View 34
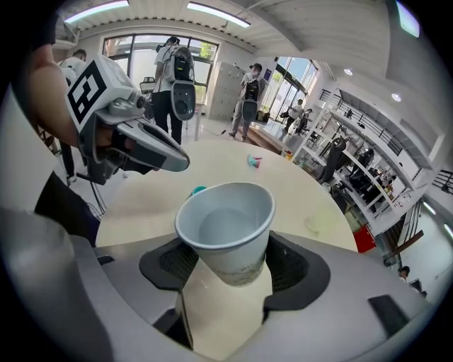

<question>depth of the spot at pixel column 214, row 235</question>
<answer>Around 0.091 m</answer>
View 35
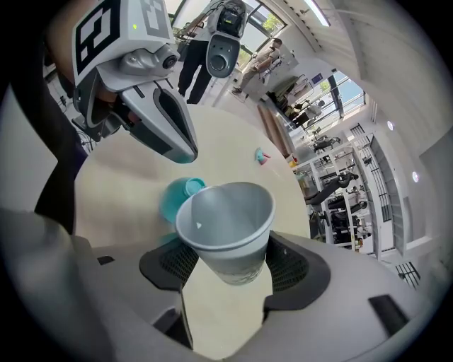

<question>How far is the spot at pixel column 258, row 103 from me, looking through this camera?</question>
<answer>Around 3.100 m</answer>
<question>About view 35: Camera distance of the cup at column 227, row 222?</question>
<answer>Around 0.095 m</answer>
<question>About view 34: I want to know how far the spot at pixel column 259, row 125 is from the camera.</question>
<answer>Around 3.650 m</answer>
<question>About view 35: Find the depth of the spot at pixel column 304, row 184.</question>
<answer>Around 1.992 m</answer>
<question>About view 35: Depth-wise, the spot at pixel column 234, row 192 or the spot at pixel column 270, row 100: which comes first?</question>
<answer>The spot at pixel column 234, row 192</answer>
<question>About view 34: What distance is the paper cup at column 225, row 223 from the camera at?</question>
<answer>Around 0.096 m</answer>
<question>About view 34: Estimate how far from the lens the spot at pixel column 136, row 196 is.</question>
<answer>Around 0.224 m</answer>
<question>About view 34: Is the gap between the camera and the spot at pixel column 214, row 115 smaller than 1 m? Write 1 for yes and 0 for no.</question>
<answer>0</answer>
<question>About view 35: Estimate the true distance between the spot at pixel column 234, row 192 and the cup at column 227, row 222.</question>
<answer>Around 0.029 m</answer>
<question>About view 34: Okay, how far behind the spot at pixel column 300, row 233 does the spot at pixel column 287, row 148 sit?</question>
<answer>Around 2.418 m</answer>
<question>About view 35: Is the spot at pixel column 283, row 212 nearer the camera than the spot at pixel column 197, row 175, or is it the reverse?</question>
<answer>The spot at pixel column 197, row 175</answer>
